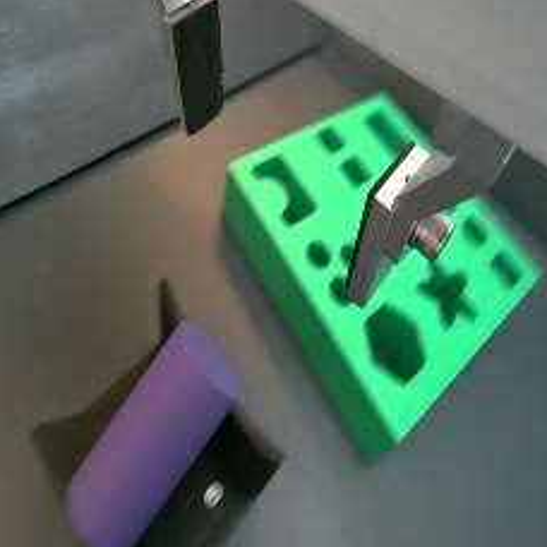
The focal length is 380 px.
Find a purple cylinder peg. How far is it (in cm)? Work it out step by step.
Location: (188, 389)
Endpoints: (112, 418), (185, 469)
Apparent size = sqrt((185 - 112)^2 + (469 - 418)^2) = 89 px
Real size ≈ 4.9 cm
Depth = focal length * real size / apparent size = 380 * 4.9 / 89 = 20.9 cm
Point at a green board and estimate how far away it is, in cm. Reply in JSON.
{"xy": [293, 205], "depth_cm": 38.6}
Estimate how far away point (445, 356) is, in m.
0.305
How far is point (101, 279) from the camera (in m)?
0.331
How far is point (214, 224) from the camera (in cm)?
38.4
